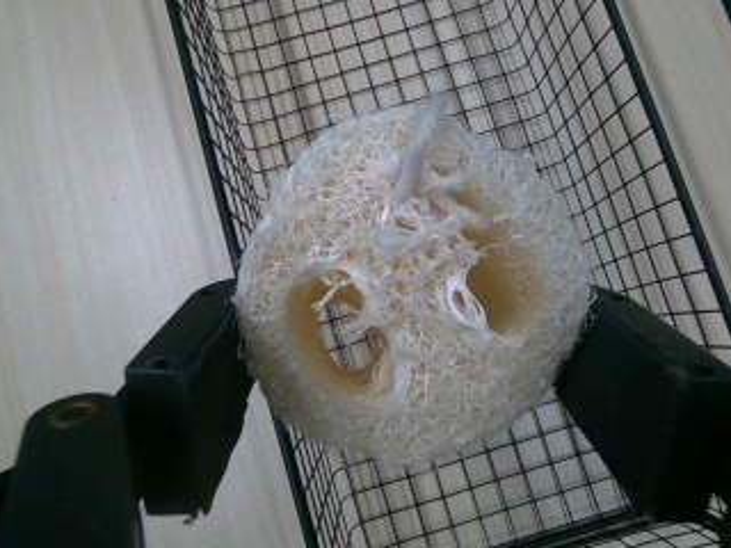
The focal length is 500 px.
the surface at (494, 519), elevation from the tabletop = 0 millimetres
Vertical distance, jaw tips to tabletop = 123 millimetres
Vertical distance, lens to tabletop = 235 millimetres
